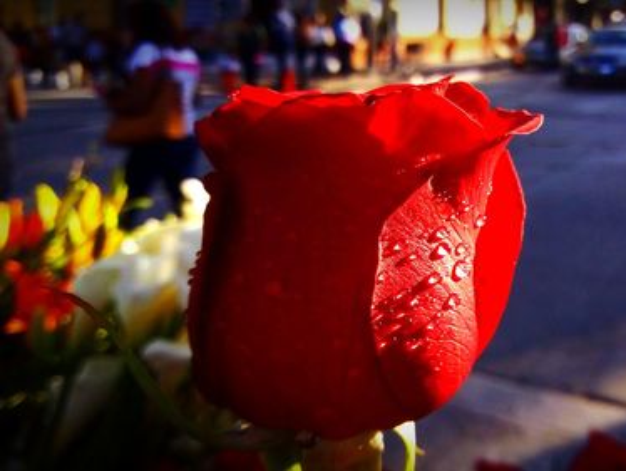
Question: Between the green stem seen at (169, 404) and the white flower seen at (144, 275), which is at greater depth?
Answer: The white flower.

